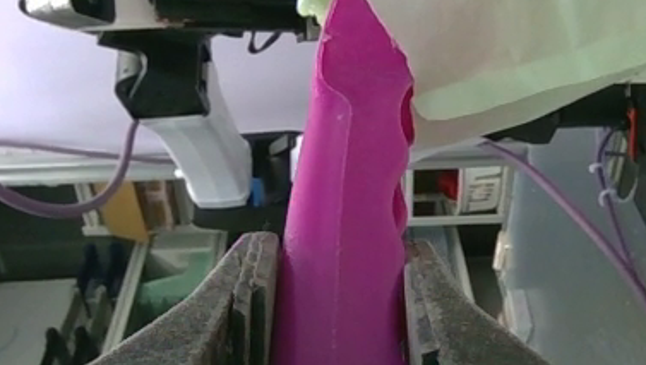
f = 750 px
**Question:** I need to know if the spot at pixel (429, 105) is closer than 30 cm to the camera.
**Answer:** Yep.

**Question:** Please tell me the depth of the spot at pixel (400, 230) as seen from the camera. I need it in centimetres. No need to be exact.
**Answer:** 13 cm.

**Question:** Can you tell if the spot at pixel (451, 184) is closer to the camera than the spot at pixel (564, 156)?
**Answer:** Nope.

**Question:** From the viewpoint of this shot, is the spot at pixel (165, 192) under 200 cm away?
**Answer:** Nope.

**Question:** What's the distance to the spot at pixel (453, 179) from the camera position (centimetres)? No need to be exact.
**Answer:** 278 cm.

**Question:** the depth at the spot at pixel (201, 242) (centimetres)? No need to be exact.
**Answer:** 291 cm.

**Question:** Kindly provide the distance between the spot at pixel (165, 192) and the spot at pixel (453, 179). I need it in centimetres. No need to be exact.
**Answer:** 105 cm.

